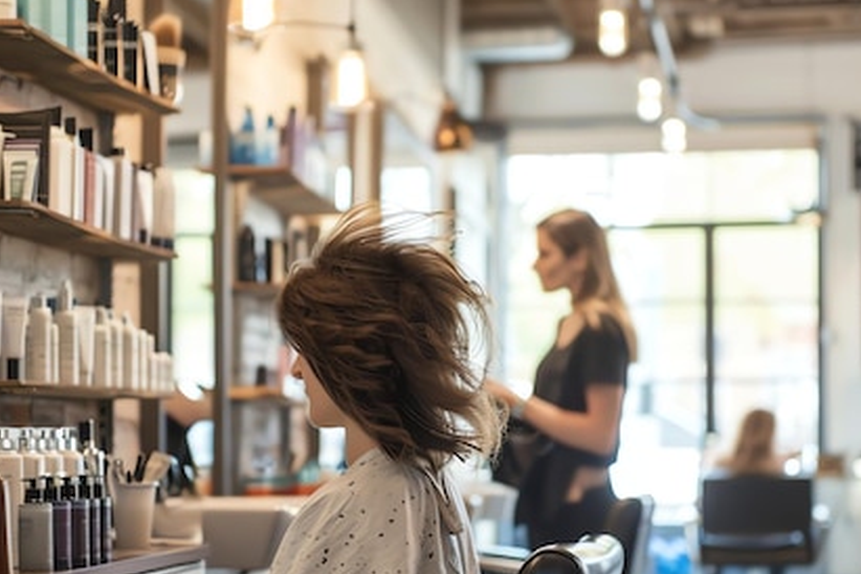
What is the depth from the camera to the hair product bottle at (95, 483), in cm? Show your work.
Edge pixels: (87, 420), (103, 563)
Real span across the line of sight ~ 24.3 cm
Apparent span = sqrt((103 - 87)**2 + (563 - 420)**2) = 144 px
Focal length ~ 1750 px
Distance = focal length * real span / apparent span = 1750 * 24.3 / 144 = 295.3 cm
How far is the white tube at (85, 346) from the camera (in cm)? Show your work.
Edge pixels: (85, 305), (85, 386)
Real span across the line of sight ~ 15.5 cm
Apparent span = 386 - 305 = 81 px
Distance = focal length * real span / apparent span = 1750 * 15.5 / 81 = 334.9 cm
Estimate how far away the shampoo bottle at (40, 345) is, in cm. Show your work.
Edge pixels: (38, 296), (38, 384)
Real span across the line of sight ~ 16.1 cm
Apparent span = 384 - 296 = 88 px
Distance = focal length * real span / apparent span = 1750 * 16.1 / 88 = 320.2 cm
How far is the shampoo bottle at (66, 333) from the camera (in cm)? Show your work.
Edge pixels: (65, 280), (70, 385)
Real span across the line of sight ~ 19.8 cm
Apparent span = sqrt((70 - 65)**2 + (385 - 280)**2) = 105 px
Distance = focal length * real span / apparent span = 1750 * 19.8 / 105 = 330.0 cm
